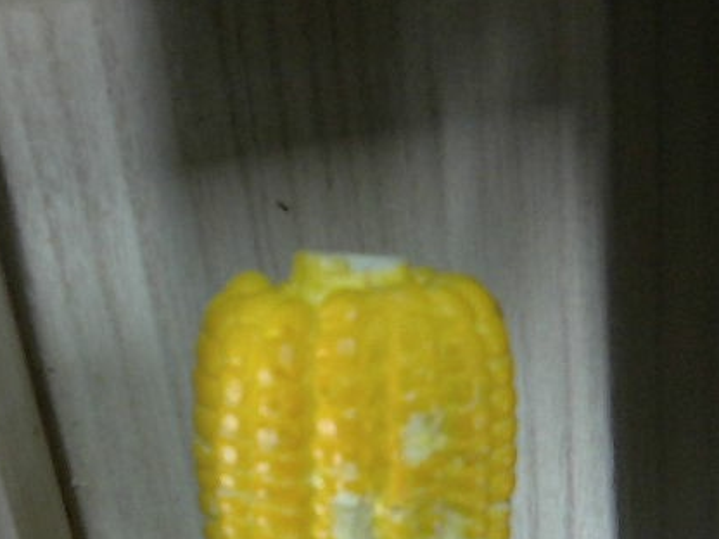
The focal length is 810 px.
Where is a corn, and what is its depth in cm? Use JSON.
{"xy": [356, 420], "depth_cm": 10.8}
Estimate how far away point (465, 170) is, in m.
0.19
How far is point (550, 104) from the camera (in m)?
0.18
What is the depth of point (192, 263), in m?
0.19
